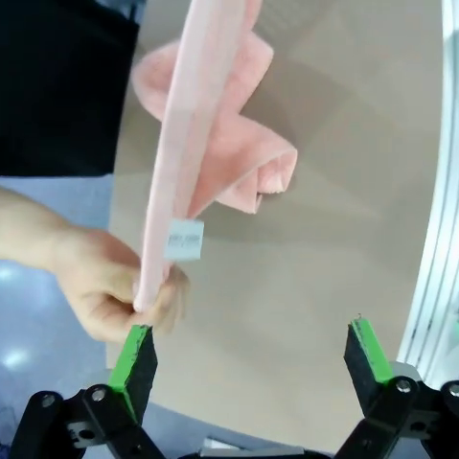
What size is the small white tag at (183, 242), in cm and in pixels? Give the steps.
Real span ~ 2.7 cm
Opposite edges: (182, 260), (186, 220)
Span in the image = sqrt((186 - 182)**2 + (260 - 220)**2) = 40 px
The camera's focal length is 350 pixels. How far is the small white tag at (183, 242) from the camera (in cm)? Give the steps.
Depth = focal length * real span / span in the image = 350 * 2.7 / 40 = 23.6 cm
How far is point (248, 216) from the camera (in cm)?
59.9
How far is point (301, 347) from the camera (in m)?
0.599
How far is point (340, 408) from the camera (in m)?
0.591
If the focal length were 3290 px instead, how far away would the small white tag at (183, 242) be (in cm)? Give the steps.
Depth = focal length * real span / span in the image = 3290 * 2.7 / 40 = 222.1 cm
